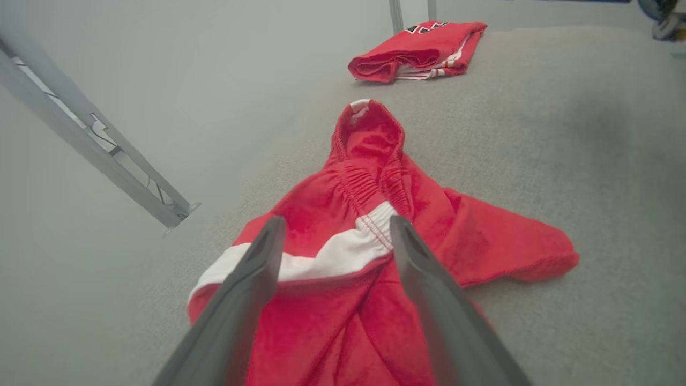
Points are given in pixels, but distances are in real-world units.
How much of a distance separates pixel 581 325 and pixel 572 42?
0.389 m

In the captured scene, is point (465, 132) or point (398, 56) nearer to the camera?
point (465, 132)

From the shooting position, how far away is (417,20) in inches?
41.39

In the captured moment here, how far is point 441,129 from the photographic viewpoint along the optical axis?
0.288 meters

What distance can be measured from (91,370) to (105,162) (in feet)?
1.314

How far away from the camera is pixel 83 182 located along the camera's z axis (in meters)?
0.459

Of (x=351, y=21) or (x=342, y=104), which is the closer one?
(x=342, y=104)

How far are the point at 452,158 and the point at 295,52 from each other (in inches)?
25.38

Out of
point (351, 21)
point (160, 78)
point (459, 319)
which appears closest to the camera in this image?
point (459, 319)

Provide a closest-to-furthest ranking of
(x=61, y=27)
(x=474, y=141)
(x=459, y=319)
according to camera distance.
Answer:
(x=459, y=319), (x=474, y=141), (x=61, y=27)

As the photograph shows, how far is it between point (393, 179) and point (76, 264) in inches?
24.27

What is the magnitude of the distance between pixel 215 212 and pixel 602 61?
50.3 cm

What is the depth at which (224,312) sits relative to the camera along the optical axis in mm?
63

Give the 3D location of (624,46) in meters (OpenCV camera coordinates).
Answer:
(0.352, -0.175, 0.309)

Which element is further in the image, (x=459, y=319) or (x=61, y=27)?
(x=61, y=27)

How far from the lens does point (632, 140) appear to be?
219 millimetres

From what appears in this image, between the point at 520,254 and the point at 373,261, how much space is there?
0.087 meters

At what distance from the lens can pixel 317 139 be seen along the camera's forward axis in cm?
37.1

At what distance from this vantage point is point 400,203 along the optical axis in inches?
7.55

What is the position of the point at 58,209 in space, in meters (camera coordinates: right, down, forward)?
(-0.493, 0.040, 0.439)

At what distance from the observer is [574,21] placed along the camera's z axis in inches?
29.83

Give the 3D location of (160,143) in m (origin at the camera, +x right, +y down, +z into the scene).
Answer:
(-0.378, -0.089, 0.547)

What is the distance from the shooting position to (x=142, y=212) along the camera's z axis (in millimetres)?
546
